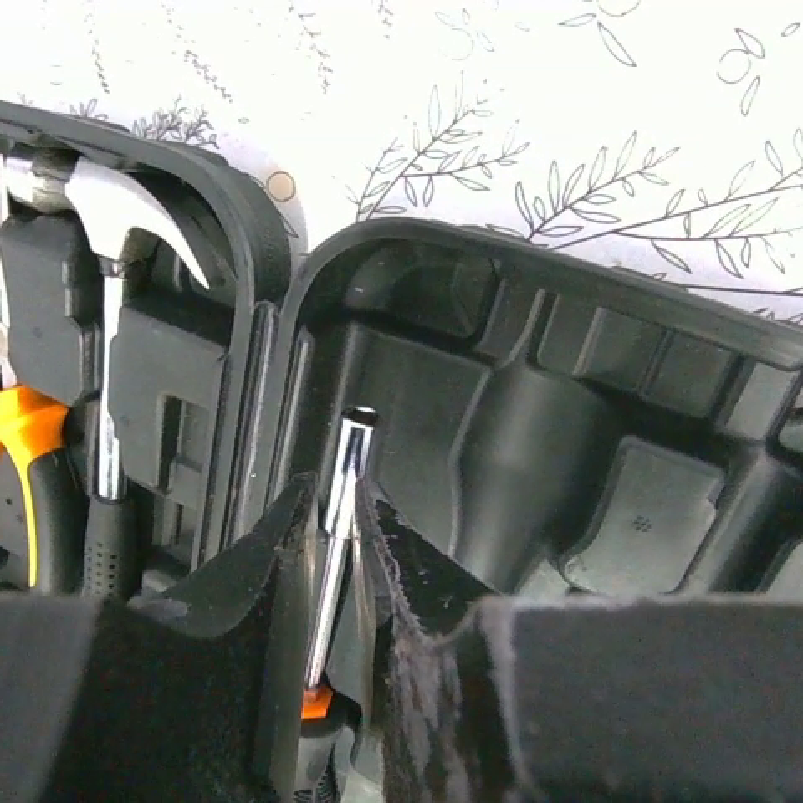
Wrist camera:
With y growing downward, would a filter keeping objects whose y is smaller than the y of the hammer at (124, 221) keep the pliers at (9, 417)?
No.

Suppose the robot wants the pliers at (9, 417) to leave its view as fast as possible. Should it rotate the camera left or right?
Right.

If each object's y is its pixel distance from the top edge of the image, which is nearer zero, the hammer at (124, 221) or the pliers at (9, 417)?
The hammer.

